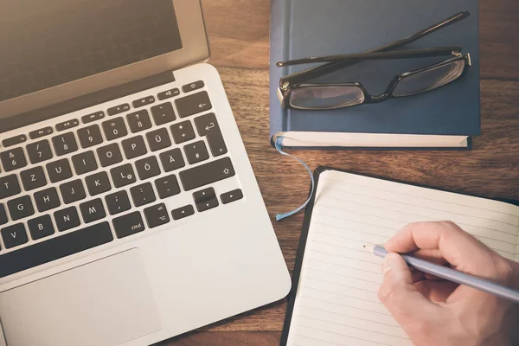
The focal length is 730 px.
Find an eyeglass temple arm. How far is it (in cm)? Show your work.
Position in the image: (385, 48)
Edges: (279, 84), (468, 15)
Apparent size = sqrt((468 - 279)^2 + (84 - 15)^2) = 201 px
Actual size ≈ 14.2 cm
Distance from the camera = focal length * actual size / apparent size = 730 * 14.2 / 201 = 51.6 cm
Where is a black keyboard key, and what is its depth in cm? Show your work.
Position in the image: (207, 174)
Edges: (182, 182), (232, 165)
Apparent size = sqrt((232 - 182)^2 + (182 - 165)^2) = 53 px
Actual size ≈ 3.8 cm
Distance from the camera = focal length * actual size / apparent size = 730 * 3.8 / 53 = 52.3 cm
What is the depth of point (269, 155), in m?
0.558
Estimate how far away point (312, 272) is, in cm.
53.4
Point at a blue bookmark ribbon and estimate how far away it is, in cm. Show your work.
Position in the image: (310, 176)
Edges: (282, 137), (297, 212)
Apparent size = sqrt((297 - 282)^2 + (212 - 137)^2) = 76 px
Actual size ≈ 5.7 cm
Distance from the camera = focal length * actual size / apparent size = 730 * 5.7 / 76 = 54.8 cm
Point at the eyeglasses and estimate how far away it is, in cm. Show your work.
Position in the image: (356, 91)
Edges: (278, 94), (469, 54)
Apparent size = sqrt((469 - 278)^2 + (94 - 54)^2) = 195 px
Actual size ≈ 14.0 cm
Distance from the camera = focal length * actual size / apparent size = 730 * 14.0 / 195 = 52.4 cm
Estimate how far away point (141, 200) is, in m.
0.525
